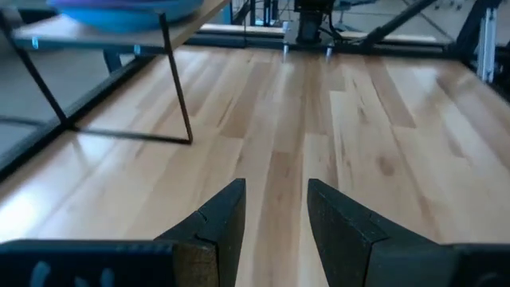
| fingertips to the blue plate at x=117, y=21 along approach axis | 21.3 cm. |
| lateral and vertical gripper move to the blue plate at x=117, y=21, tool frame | Left: 16.4 cm; up: 8.8 cm. |
